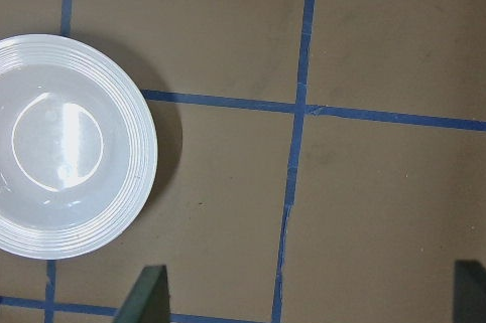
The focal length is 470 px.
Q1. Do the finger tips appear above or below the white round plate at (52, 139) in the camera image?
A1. below

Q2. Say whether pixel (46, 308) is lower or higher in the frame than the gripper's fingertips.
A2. lower

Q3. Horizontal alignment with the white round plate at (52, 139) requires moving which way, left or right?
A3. left

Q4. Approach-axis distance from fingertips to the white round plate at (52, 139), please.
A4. 0.323 metres

